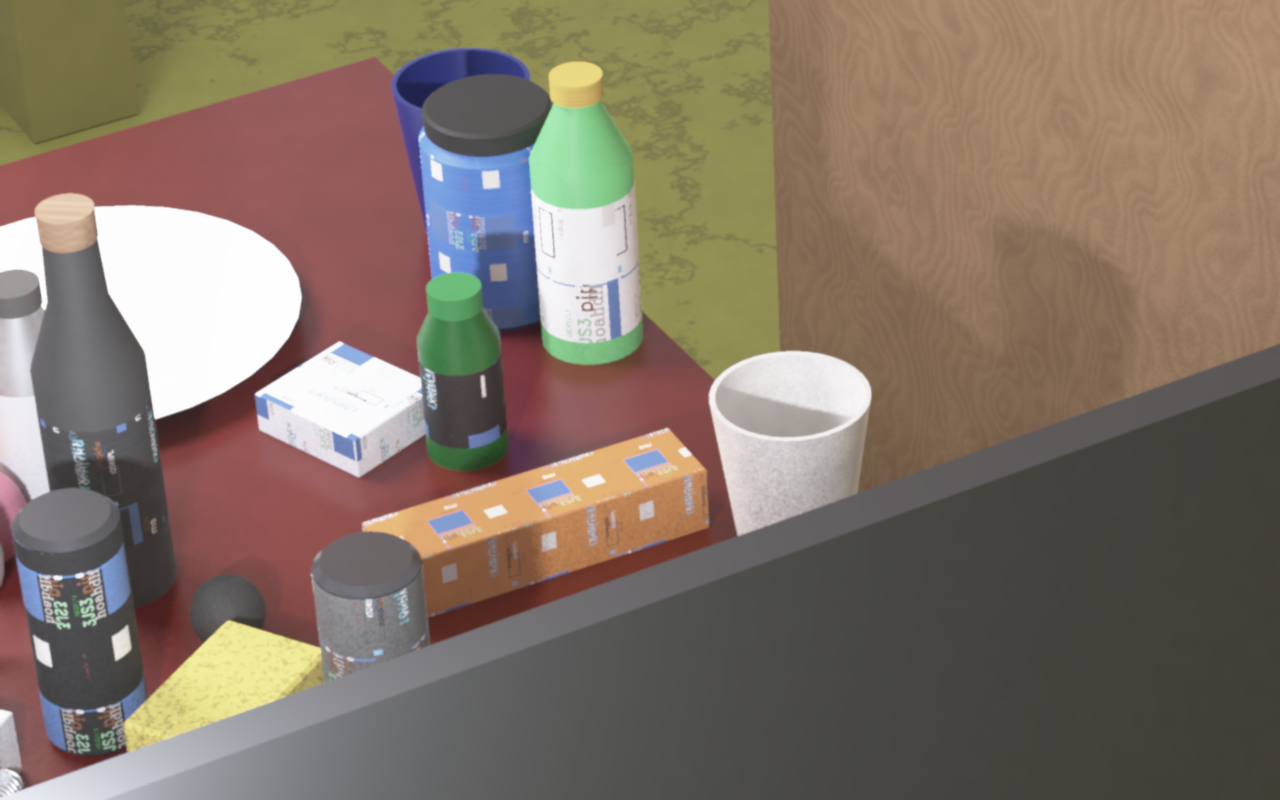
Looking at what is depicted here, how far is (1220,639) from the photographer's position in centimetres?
155.6

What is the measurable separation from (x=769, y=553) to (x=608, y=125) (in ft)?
2.492

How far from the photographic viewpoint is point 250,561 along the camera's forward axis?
2.058 m

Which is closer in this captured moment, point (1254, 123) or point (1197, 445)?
point (1197, 445)

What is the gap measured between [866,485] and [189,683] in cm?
96.3

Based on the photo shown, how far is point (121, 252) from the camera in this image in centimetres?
232.0

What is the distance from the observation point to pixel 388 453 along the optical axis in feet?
6.993

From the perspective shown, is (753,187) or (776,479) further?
(753,187)

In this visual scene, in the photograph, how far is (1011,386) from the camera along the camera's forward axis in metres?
2.529

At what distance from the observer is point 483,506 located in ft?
6.633

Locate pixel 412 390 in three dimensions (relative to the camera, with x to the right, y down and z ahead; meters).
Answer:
(-0.128, -0.005, 2.144)

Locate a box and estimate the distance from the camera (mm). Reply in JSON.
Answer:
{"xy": [344, 409], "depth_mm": 2131}

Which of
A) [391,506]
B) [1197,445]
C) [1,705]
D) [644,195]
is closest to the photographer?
[1197,445]

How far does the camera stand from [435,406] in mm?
2102

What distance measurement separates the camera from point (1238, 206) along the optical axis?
2208mm

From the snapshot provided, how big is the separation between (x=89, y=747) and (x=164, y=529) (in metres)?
0.154

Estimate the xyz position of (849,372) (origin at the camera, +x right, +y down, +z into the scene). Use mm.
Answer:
(111, -15, 2018)

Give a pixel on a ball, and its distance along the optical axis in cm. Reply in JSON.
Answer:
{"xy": [226, 605], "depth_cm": 196.7}

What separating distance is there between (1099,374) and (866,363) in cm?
32.8
